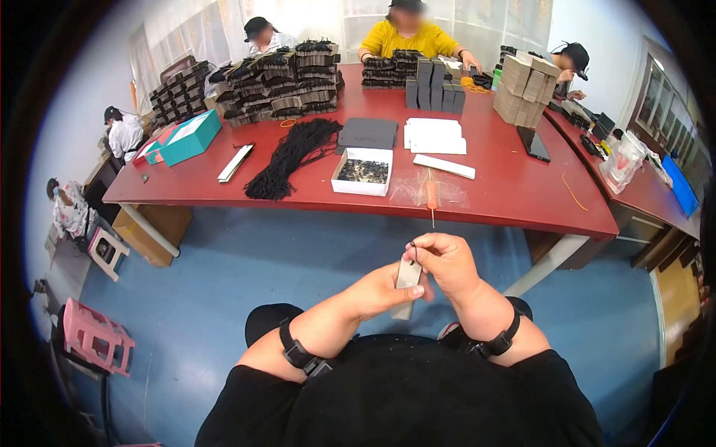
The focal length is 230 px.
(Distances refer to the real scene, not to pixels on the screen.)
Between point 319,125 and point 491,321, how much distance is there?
571 mm

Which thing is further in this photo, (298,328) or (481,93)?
(481,93)

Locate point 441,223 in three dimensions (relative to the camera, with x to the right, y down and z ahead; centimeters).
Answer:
(41.9, -5.4, 133.0)

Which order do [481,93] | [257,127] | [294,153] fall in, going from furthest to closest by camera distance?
[481,93], [257,127], [294,153]

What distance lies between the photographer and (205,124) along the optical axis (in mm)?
534

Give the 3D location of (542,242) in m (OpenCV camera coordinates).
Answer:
(1.065, 0.061, 1.133)

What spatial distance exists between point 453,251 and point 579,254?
40.06 inches

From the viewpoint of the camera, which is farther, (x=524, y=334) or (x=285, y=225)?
(x=285, y=225)

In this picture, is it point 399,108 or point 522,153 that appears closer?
point 522,153

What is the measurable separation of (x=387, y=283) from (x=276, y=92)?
620 millimetres

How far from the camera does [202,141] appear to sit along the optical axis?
0.529m

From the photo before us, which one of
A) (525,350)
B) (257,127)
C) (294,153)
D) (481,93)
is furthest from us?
(481,93)

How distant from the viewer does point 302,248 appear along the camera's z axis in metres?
1.175

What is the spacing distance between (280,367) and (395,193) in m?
0.344

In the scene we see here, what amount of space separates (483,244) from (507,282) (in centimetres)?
27.5

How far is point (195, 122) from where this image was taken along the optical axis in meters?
0.524

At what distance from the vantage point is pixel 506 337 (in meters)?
0.283

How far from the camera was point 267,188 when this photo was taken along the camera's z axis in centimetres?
40.0

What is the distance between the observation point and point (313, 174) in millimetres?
445

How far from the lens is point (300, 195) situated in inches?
16.17

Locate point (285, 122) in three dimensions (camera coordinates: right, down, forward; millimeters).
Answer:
(-256, -328, 597)

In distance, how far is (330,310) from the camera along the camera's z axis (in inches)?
12.33

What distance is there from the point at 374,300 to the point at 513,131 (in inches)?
25.03
